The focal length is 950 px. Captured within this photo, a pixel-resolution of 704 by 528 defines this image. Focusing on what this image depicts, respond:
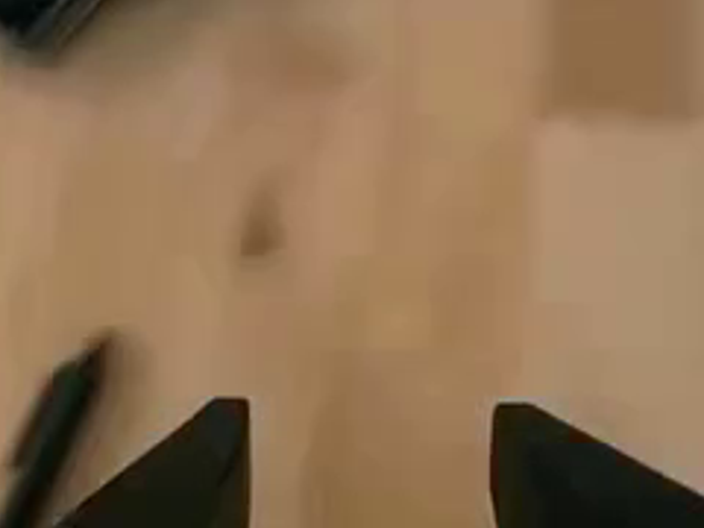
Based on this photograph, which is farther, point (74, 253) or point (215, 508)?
point (74, 253)

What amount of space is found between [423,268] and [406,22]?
2.77 inches

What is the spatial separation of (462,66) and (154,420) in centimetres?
12.6

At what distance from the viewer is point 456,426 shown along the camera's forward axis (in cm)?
23.9

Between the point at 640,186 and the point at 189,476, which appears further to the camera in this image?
the point at 640,186

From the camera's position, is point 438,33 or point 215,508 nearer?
point 215,508

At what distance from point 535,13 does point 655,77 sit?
0.037 metres

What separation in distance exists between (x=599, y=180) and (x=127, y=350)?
13.1cm

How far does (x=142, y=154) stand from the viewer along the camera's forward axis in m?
0.258

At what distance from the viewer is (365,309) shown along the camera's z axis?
9.69 inches

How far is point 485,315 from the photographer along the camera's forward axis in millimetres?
245

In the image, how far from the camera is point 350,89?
261 mm

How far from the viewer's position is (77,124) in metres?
0.261

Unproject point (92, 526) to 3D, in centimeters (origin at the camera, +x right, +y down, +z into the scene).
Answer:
(-2.0, 2.0, 7.1)

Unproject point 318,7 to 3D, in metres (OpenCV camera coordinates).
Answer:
(-0.010, -0.072, 0.267)

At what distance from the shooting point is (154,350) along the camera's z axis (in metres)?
0.245

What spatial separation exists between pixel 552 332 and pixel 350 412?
55 mm

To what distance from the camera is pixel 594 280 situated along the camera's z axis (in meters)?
0.247

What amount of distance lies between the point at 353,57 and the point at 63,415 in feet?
0.406

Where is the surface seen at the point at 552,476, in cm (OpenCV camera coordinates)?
(1.9, 2.0, 8.9)

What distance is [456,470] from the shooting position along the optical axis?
0.236 meters
